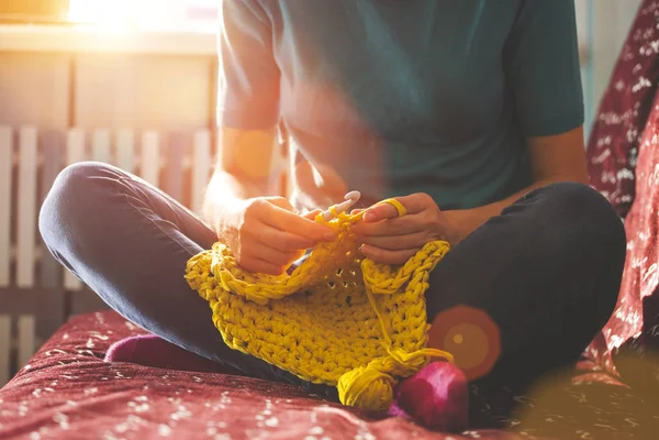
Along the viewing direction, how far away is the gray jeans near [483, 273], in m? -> 1.213 m
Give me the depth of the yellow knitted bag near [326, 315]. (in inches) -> 52.0 in
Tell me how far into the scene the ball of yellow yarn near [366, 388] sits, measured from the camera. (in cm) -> 117.5 cm
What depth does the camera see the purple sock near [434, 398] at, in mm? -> 1130 mm
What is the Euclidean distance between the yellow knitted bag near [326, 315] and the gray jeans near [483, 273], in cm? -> 22.1 cm
